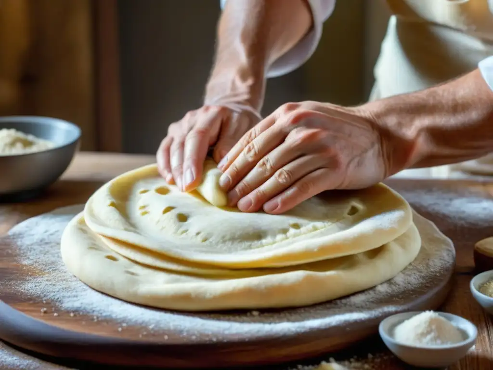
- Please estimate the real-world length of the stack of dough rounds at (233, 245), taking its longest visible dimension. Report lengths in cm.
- About 33.0 centimetres.
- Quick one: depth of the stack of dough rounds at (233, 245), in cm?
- I'd say 83.1 centimetres.
